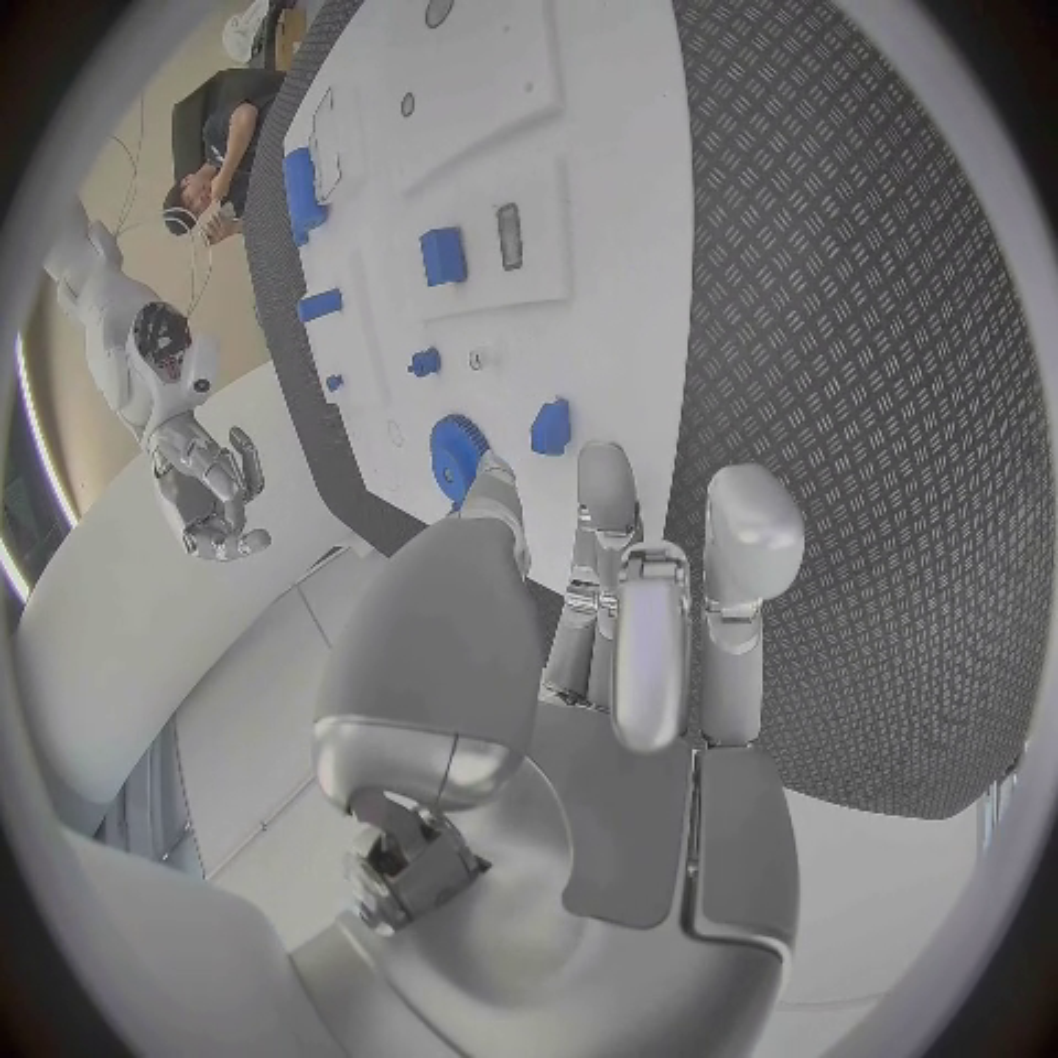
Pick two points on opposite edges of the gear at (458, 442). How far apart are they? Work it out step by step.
Real size ≈ 4.7 cm
Edges: (438, 485), (470, 419)
Apparent size = sqrt((470 - 438)^2 + (485 - 419)^2) = 73 px
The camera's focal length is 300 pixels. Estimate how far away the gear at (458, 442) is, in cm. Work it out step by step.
Distance = focal length * real size / apparent size = 300 * 4.7 / 73 = 19.3 cm
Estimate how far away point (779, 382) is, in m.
0.09
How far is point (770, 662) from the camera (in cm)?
14.1
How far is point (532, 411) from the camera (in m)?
0.16
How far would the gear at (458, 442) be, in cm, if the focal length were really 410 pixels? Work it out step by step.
Distance = focal length * real size / apparent size = 410 * 4.7 / 73 = 26.4 cm
